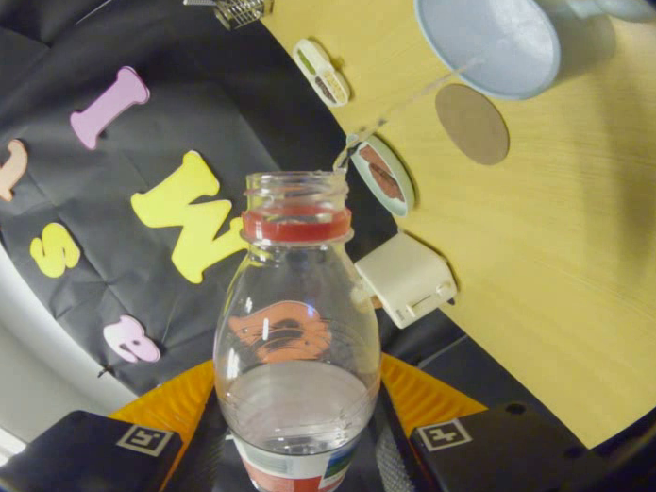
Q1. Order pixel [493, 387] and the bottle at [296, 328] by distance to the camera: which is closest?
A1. The bottle at [296, 328].

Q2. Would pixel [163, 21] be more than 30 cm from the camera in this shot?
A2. Yes.

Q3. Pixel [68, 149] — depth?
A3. 59.0 cm.

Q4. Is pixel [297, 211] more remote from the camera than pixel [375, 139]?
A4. No.

